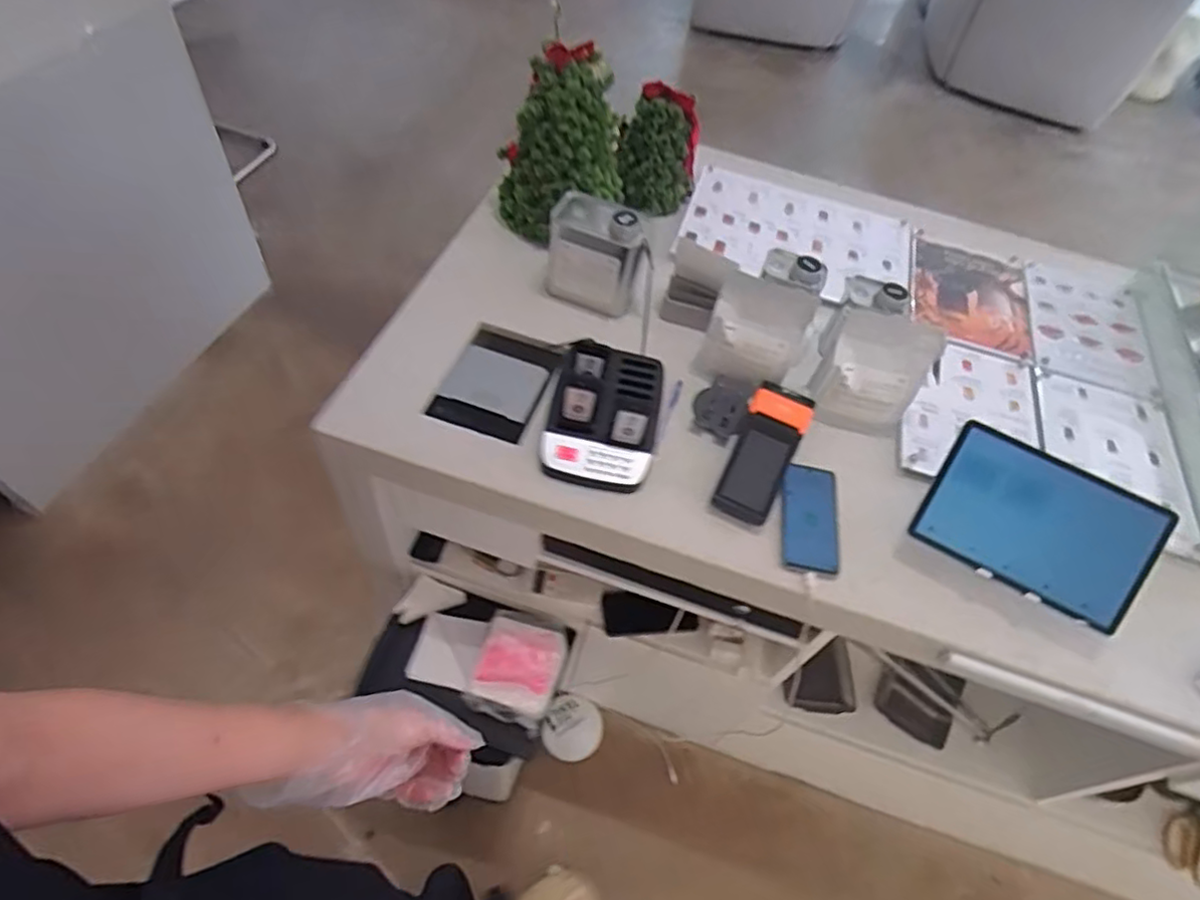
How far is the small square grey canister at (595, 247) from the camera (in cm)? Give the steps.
Opposite edges: (607, 200), (582, 308)
Real size parallel to the image plane ≈ 17.3 cm
Size in pixels = √((607 − 582)² + (308 − 200)²) = 111 px
Focal length ≈ 660 px
Distance from the camera = focal length × real size ÷ size in pixels = 660 × 17.3 ÷ 111 = 102.9 cm
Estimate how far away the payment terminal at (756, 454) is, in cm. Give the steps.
Opposite edges: (788, 390), (735, 519)
Real size parallel to the image plane ≈ 19.0 cm
Size in pixels = √((788 − 735)² + (519 − 390)²) = 139 px
Distance from the camera = focal length × real size ÷ size in pixels = 660 × 19.0 ÷ 139 = 90.2 cm
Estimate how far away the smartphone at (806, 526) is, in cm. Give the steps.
Opposite edges: (810, 466), (810, 572)
Real size parallel to the image plane ≈ 13.8 cm
Size in pixels = 572 − 466 = 106 px
Distance from the camera = focal length × real size ÷ size in pixels = 660 × 13.8 ÷ 106 = 85.9 cm
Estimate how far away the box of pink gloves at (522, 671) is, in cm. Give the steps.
Opposite edges: (535, 622), (499, 717)
Real size parallel to the image plane ≈ 16.4 cm
Size in pixels = √((535 − 499)² + (717 − 622)²) = 102 px
Distance from the camera = focal length × real size ÷ size in pixels = 660 × 16.4 ÷ 102 = 106.1 cm
